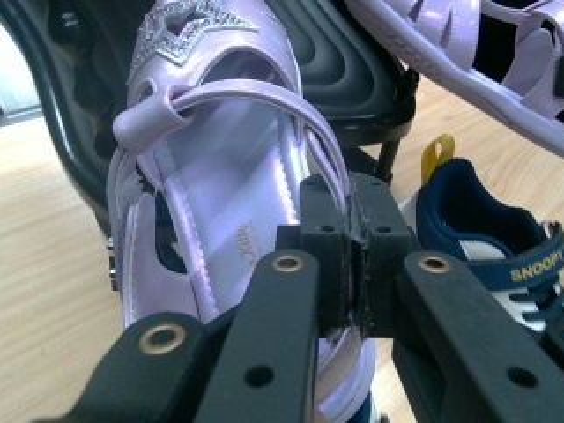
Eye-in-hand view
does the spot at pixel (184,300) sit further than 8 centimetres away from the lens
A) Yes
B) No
A
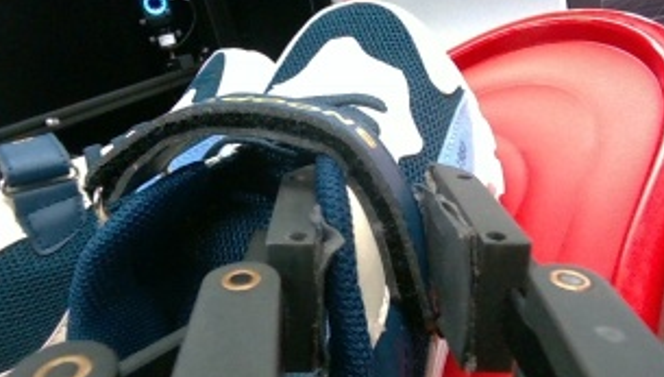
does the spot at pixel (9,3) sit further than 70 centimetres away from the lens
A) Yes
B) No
A
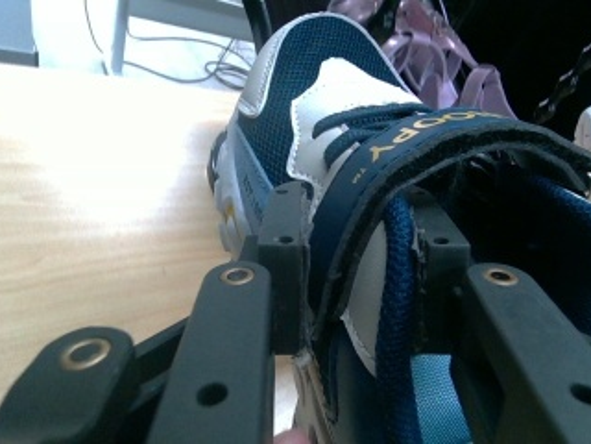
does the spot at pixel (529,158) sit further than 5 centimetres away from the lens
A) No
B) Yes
B
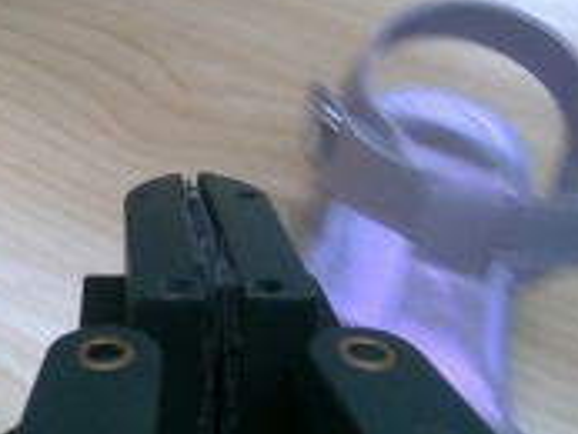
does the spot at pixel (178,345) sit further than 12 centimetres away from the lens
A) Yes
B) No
B
